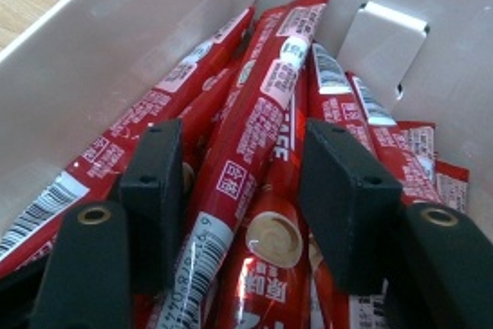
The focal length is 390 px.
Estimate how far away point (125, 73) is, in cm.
12.3
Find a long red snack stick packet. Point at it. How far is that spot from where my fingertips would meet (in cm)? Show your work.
Where the fingertips would meet: pixel (234, 158), depth ≈ 11.2 cm
Long red snack stick packet: pixel (237, 156), depth ≈ 8.5 cm
Forward = object depth - fingertip depth = 8.5 - 11.2 = -2.7 cm
Right of the fingertips ≈ -0.1 cm
Down from the fingertips ≈ -0.2 cm
Straight-line distance = sqrt(forward^2 + right^2 + down^2) = sqrt((-2.7)^2 + (-0.1)^2 + (-0.2)^2) = 2.7 cm
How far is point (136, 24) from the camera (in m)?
0.117
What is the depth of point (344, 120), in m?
0.108
